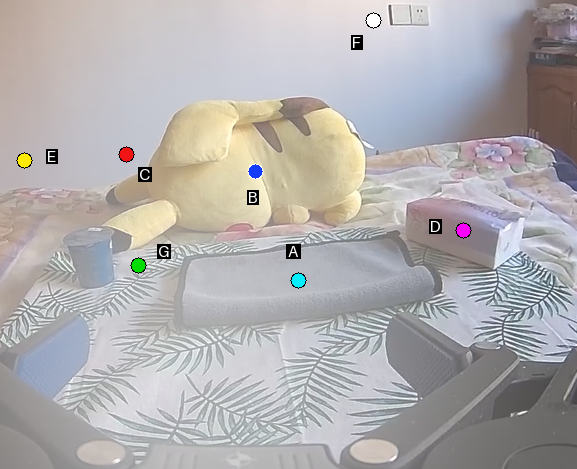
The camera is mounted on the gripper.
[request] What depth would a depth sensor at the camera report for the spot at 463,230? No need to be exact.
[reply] About 58 cm.
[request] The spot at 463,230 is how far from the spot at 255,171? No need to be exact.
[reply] Estimated: 35 cm.
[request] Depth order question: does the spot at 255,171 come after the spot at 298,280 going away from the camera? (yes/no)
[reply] yes
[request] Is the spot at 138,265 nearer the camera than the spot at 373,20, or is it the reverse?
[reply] The nearer one is the spot at 138,265.
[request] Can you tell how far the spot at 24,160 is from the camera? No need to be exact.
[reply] 167 cm or so.
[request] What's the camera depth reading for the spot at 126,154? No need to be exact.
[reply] Its depth is about 172 cm.
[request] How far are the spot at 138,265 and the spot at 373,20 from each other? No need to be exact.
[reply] About 146 cm apart.
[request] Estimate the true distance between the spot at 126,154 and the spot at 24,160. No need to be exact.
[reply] Approximately 46 cm.
